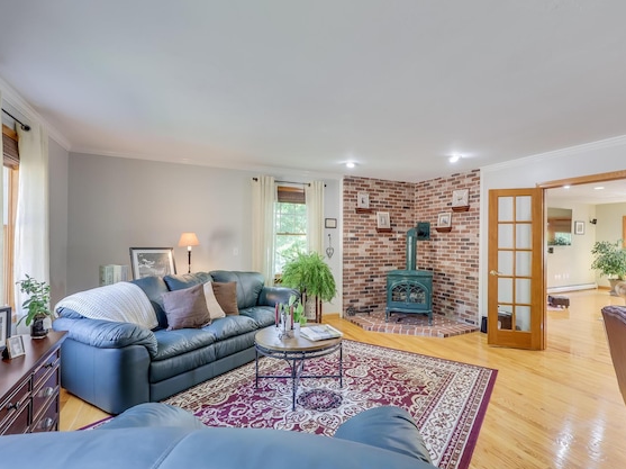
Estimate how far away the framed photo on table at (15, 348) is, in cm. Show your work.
Edge pixels: (13, 335), (17, 357)
Real span ≈ 11.5 cm
Span in the image = √((17 - 13)² + (357 - 335)²) = 22 px
Focal length ≈ 330 px
Distance from the camera = focal length · real span / span in the image = 330 · 11.5 / 22 = 172.5 cm
